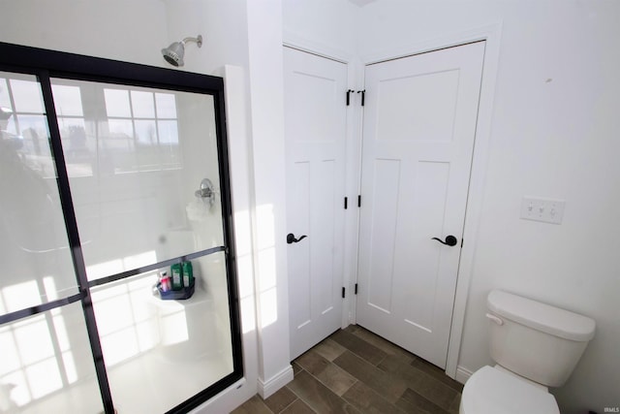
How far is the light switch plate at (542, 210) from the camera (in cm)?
142.1
